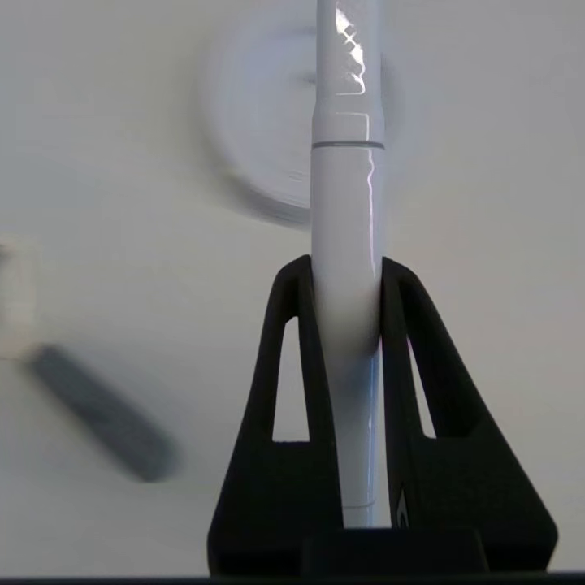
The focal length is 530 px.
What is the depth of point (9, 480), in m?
0.25
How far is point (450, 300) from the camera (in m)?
0.29
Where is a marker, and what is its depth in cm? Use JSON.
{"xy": [347, 204], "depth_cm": 11.2}
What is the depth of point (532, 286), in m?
0.29
